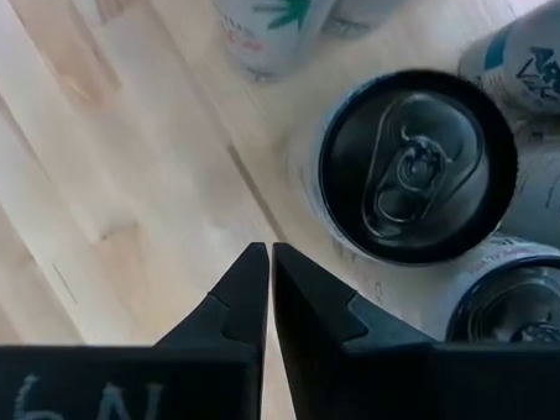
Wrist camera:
Question: Dragging the mouse pointer from the tall can @ <551, 66> to the black-topped can @ <403, 171> in this image, which way would it move, right or left?
Answer: left

Question: Does the black-topped can @ <403, 171> lie within pixel columns 0 to width / 2?
Answer: no

Question: Cutting the print down the middle and keeping only the left piece, would you still have most of the tall can @ <551, 66>?
Answer: no

Question: Which of the tall can @ <551, 66> or the black-topped can @ <403, 171> leaves more empty space between itself and the top of the image?
Answer: the black-topped can

